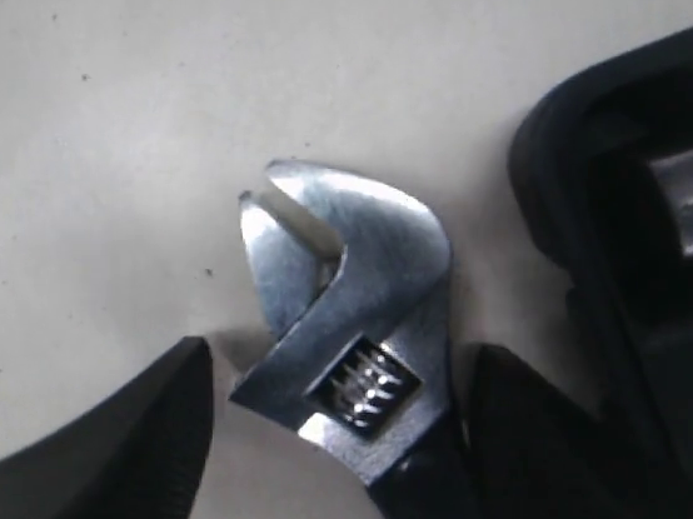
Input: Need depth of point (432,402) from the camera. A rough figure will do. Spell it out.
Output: twelve centimetres
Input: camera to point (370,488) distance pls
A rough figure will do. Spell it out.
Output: twelve centimetres
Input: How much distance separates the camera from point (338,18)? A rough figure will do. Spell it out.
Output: twelve centimetres
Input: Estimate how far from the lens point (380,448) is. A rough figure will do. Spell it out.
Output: twelve centimetres
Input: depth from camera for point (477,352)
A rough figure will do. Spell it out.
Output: twelve centimetres
